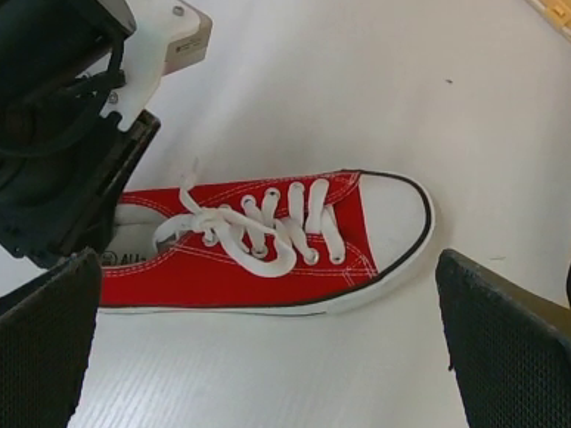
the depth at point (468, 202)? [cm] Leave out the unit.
40.9

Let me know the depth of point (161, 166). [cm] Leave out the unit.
42.6

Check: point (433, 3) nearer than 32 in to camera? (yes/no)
Yes

